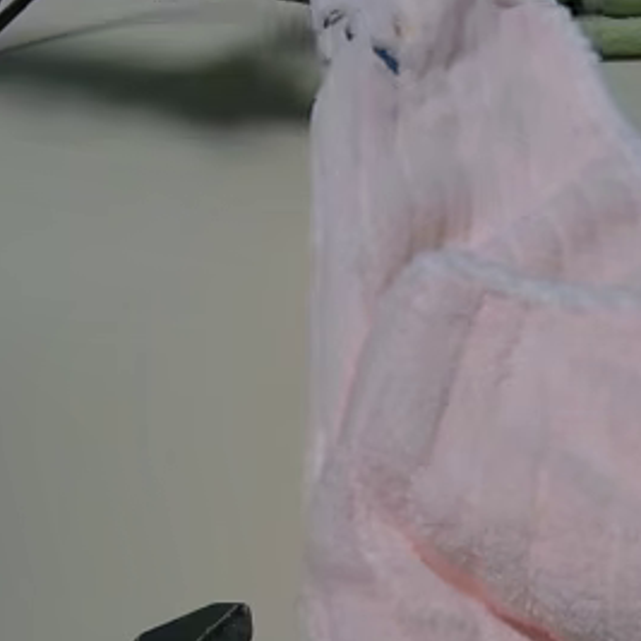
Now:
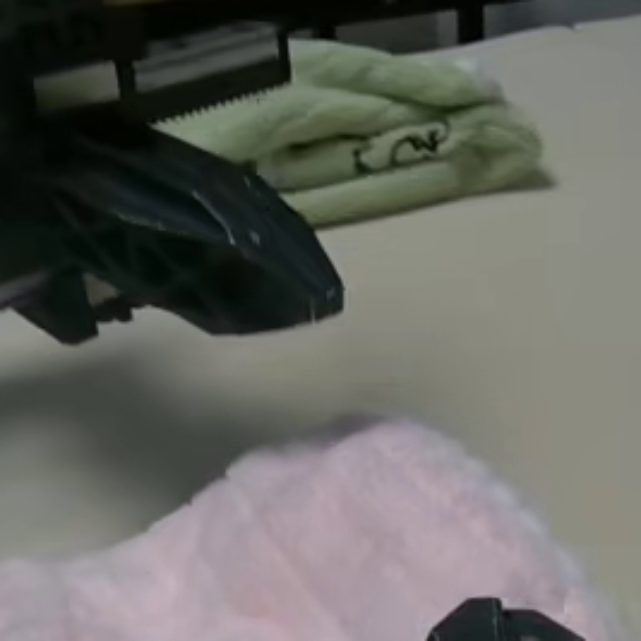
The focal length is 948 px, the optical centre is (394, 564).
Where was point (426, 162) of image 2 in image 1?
out of view
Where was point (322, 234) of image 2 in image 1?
[639, 63]
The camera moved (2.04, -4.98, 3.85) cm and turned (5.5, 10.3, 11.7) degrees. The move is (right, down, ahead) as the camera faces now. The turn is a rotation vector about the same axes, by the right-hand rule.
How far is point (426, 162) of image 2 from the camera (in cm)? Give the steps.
Match in image 1: out of view, so can't triangulate
Estimated depth ≈ 42.9 cm
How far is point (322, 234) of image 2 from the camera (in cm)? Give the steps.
Match in image 1: (639, 63)
Lens distortion: too large to triangulate
Estimated depth ≈ 41.7 cm
